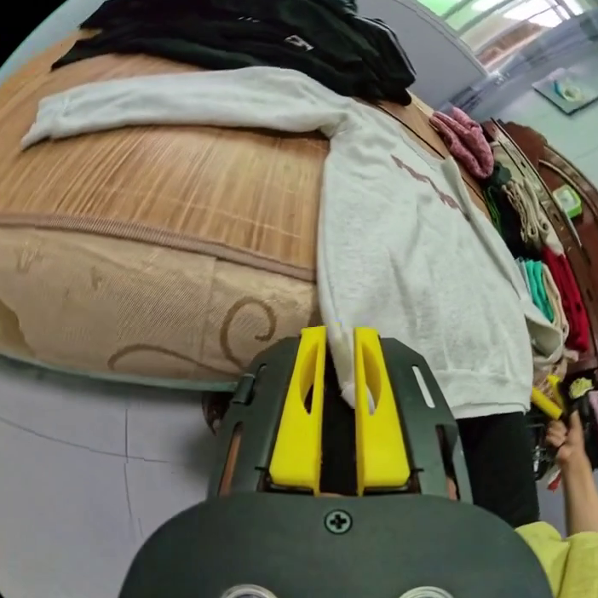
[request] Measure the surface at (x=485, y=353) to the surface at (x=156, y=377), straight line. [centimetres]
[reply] 66.2 centimetres
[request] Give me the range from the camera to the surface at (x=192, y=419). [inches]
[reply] 30.7 inches
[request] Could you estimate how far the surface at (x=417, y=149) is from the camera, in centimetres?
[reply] 76.2 centimetres
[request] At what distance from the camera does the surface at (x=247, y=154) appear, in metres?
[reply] 0.350 metres
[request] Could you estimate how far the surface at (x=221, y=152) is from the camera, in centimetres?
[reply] 32.9 centimetres
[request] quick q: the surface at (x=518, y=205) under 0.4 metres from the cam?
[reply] no
